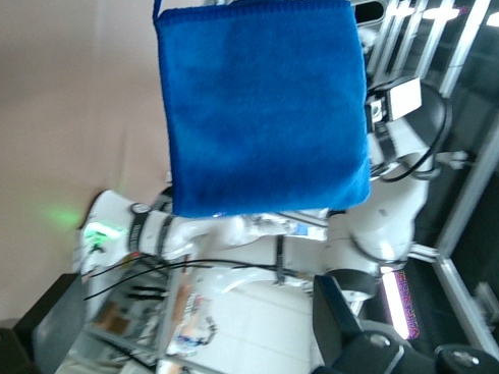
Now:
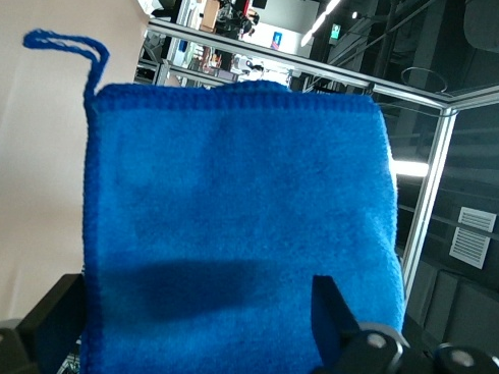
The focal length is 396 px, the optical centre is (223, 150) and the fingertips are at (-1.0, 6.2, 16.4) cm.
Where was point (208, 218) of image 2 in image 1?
[230, 83]
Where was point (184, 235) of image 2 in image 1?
[218, 94]
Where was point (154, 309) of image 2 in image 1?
[205, 137]
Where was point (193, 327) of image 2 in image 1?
[228, 148]
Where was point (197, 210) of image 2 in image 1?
[223, 79]
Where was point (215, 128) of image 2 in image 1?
[229, 29]
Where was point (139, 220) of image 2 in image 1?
[191, 87]
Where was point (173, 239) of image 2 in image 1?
[211, 97]
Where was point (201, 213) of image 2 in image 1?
[225, 81]
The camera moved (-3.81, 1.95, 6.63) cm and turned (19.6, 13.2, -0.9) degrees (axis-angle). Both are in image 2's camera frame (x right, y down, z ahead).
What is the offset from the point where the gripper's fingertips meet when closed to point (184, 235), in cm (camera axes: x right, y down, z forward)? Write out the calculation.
In image 1: (218, 94)
Lens distortion: small
Corrected for the turn = (218, 94) rotated by (-19.6, -13.2, 0.9) degrees = (123, 231)
Disparity in x = 123 - 184 = -61 px
Pixels from centre = 123 - 223 = -100 px
Depth = (focal length * move right - pixels from centre * move ahead) / disparity = (396 * (-3.81) - (-100) * 6.63) / (-61) = (-1508.76 - (-663)) / (-61) = -845.76 / (-61) = 13.9 cm
Right of the camera = (x - centre x) * depth / focal length = (184 - 223) * 13.9 / 396 = -1.4 cm
Down from the camera = (y - centre y) * depth / focal length = (235 - 150) * 13.9 / 396 = 3.0 cm
From the fingertips = (right, down, depth) - fingertips = (-1.4, 3.0, 13.9) - (-1.0, 6.2, 16.4) = (-0.4, -3.2, -2.5) cm
Between the fingers? no
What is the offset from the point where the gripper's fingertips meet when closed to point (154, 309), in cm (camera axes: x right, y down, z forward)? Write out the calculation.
In image 1: (205, 137)
Lens distortion: small
Corrected for the turn = (205, 137) rotated by (-19.6, -13.2, 0.9) degrees = (106, 278)
Disparity in x = 106 - 154 = -48 px
Pixels from centre = 106 - 223 = -117 px
Depth = (focal length * move right - pixels from centre * move ahead) / disparity = (396 * (-3.81) - (-117) * 6.63) / (-48) = (-1508.76 - (-775.71)) / (-48) = -733.05 / (-48) = 15.3 cm
Right of the camera = (x - centre x) * depth / focal length = (154 - 223) * 15.3 / 396 = -2.7 cm
Down from the camera = (y - centre y) * depth / focal length = (309 - 150) * 15.3 / 396 = 6.1 cm
From the fingertips = (right, down, depth) - fingertips = (-2.7, 6.1, 15.3) - (-1.0, 6.2, 16.4) = (-1.7, -0.1, -1.1) cm
Between the fingers? yes
